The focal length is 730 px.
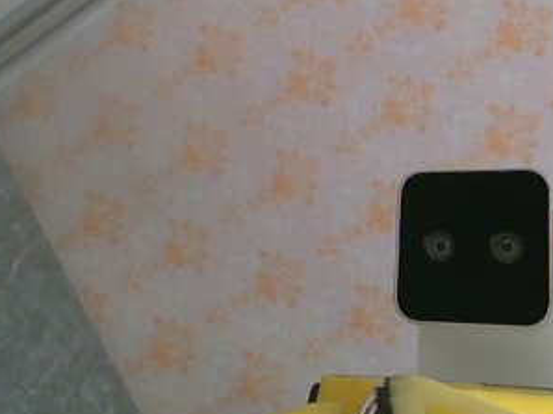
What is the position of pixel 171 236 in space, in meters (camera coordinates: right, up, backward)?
(-0.098, -0.027, -0.715)

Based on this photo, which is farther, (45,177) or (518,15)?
(45,177)

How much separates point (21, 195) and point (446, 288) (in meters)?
0.581

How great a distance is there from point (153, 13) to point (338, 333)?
0.352 m

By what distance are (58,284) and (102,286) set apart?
66 millimetres

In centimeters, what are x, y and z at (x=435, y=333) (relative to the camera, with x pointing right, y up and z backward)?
(4.2, -3.3, -19.2)

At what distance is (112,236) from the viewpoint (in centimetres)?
73.5

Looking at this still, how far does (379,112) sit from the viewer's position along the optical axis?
0.648 metres

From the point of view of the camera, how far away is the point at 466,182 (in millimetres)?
195

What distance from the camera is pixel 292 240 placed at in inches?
26.66

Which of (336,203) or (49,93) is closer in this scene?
(336,203)

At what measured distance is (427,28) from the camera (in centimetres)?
63.2

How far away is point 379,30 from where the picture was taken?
645 mm

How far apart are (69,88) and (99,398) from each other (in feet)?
0.992

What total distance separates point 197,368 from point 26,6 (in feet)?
1.259

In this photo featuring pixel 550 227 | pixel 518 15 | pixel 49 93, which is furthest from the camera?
pixel 49 93

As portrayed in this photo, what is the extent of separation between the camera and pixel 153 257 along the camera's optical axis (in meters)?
0.722

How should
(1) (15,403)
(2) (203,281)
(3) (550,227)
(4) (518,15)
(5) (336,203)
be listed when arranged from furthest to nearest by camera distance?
1. (2) (203,281)
2. (5) (336,203)
3. (4) (518,15)
4. (1) (15,403)
5. (3) (550,227)

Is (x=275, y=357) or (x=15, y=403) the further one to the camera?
(x=275, y=357)

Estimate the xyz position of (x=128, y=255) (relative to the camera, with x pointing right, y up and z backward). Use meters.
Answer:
(-0.140, -0.045, -0.730)

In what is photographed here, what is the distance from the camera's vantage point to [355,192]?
65.7 cm

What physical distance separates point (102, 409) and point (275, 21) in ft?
1.213

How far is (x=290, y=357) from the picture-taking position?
0.681 metres
